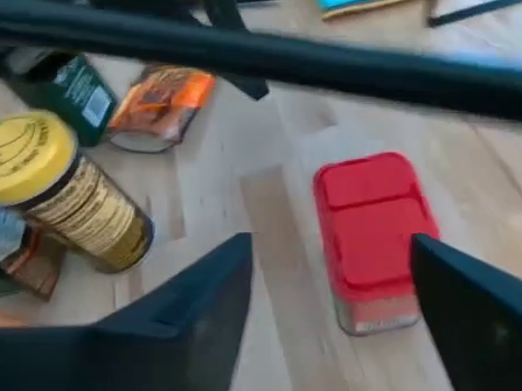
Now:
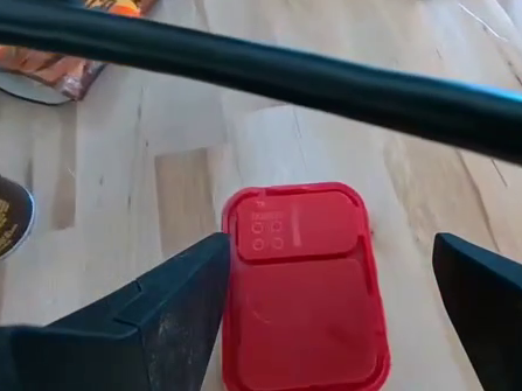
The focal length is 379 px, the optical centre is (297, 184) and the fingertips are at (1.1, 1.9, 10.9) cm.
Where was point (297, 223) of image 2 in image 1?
[365, 180]
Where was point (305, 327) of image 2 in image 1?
[382, 243]
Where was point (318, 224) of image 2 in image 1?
[380, 179]
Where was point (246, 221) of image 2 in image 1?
[330, 184]
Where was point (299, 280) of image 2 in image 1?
[372, 215]
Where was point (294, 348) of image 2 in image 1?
[377, 257]
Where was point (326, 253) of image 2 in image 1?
[388, 196]
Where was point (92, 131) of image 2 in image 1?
[189, 166]
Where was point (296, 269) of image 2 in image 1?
[368, 208]
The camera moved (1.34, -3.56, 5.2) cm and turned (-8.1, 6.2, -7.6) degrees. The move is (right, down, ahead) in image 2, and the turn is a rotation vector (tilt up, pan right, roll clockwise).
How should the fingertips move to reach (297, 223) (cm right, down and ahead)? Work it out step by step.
Same point in image 1: (365, 180)
Lens distortion: small
With the camera's turn undone = (365, 180) rotated by (8.1, -6.2, 7.6) degrees = (327, 133)
Disparity in y = 133 - 223 = -90 px
Pixels from centre = 133 - 184 = -51 px
Depth = (focal length * move down - pixels from centre * move ahead) / disparity = (379 * (-3.56) - (-51) * 5.2) / (-90) = (-1349.24 - (-265.2)) / (-90) = -1084.04 / (-90) = 12.0 cm
Right of the camera = (x - centre x) * depth / focal length = (297 - 297) * 12.0 / 379 = 0.0 cm
Down from the camera = (y - centre y) * depth / focal length = (223 - 184) * 12.0 / 379 = 1.2 cm
From the fingertips = (right, down, depth) - fingertips = (0.0, 1.2, 12.0) - (1.1, 1.9, 10.9) = (-1.1, -0.7, 1.1) cm
Would closing now pinch that exact spot? maybe
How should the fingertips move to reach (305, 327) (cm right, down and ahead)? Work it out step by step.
Same point in image 1: (382, 243)
Lens distortion: small
With the camera's turn undone = (382, 243) rotated by (8.1, -6.2, 7.6) degrees = (334, 196)
Disparity in y = 196 - 327 = -131 px
Pixels from centre = 196 - 184 = 12 px
Depth = (focal length * move down - pixels from centre * move ahead) / disparity = (379 * (-3.56) - 12 * 5.2) / (-131) = (-1349.24 - 62.4) / (-131) = -1411.64 / (-131) = 10.8 cm
Right of the camera = (x - centre x) * depth / focal length = (305 - 297) * 10.8 / 379 = 0.2 cm
Down from the camera = (y - centre y) * depth / focal length = (327 - 184) * 10.8 / 379 = 4.1 cm
From the fingertips = (right, down, depth) - fingertips = (0.2, 4.1, 10.8) - (1.1, 1.9, 10.9) = (-0.9, 2.2, -0.1) cm
Would closing now pinch that exact spot? no
